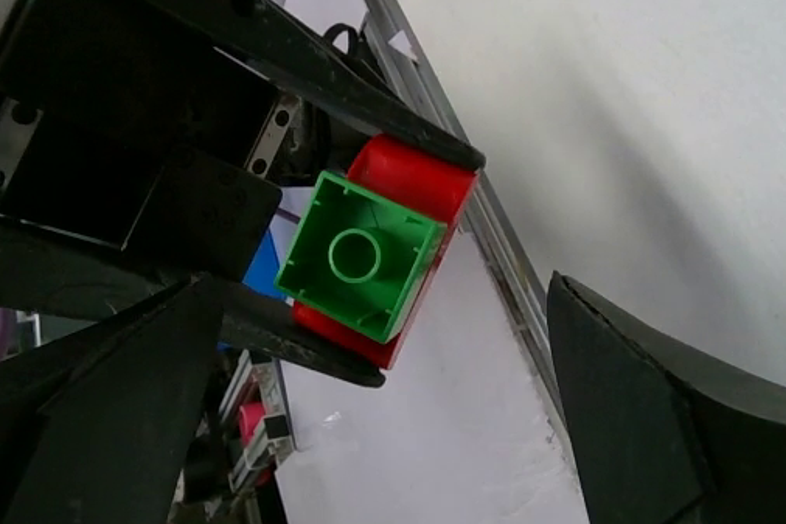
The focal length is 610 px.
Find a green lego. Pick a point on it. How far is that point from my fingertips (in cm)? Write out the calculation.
Where the fingertips would meet: pixel (384, 285), depth ≈ 14.9 cm
Green lego: pixel (364, 251), depth ≈ 15.4 cm
Ahead = object depth - fingertip depth = 15.4 - 14.9 = 0.5 cm
Right of the fingertips ≈ -0.5 cm
Down from the fingertips ≈ -0.8 cm
Distance = sqrt(ahead^2 + right^2 + down^2) = sqrt(0.5^2 + (-0.5)^2 + (-0.8)^2) = 1.1 cm
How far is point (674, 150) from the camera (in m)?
0.299
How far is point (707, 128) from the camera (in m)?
0.283
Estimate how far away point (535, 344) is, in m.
0.400
